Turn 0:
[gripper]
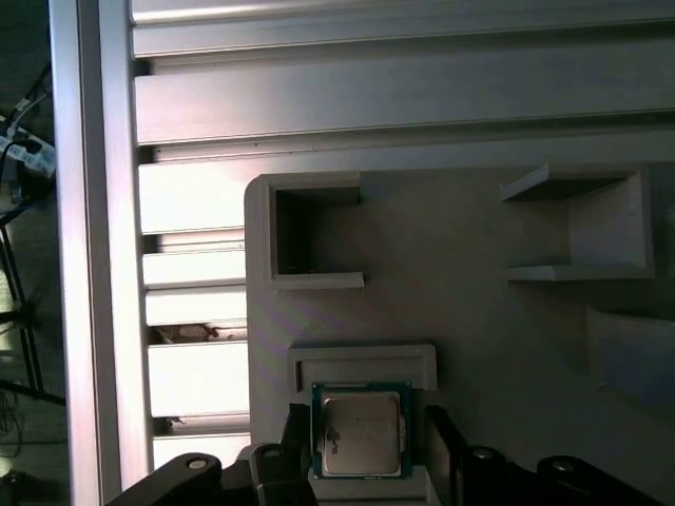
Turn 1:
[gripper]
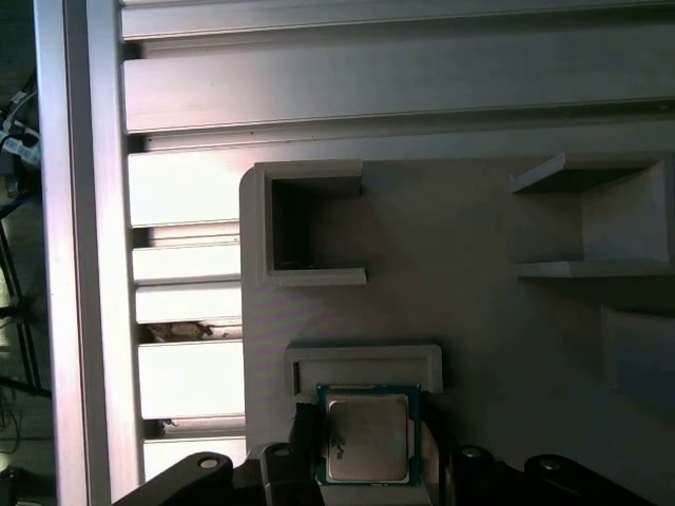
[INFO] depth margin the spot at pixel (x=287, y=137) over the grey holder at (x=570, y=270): 2 inches.
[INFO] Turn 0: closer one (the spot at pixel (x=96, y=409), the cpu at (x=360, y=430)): The cpu at (x=360, y=430).
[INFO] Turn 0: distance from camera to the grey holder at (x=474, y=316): 7 inches.
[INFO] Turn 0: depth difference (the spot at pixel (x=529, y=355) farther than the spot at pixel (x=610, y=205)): 1 inch.
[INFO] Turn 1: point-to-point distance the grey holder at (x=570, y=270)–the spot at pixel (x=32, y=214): 48 inches.
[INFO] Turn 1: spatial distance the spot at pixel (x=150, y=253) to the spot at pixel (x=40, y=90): 3 inches.
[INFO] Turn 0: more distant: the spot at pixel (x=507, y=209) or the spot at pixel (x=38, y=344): The spot at pixel (x=38, y=344).
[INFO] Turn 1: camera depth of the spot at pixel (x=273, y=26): 7 inches.
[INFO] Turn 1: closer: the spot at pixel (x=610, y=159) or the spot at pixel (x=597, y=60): The spot at pixel (x=610, y=159).
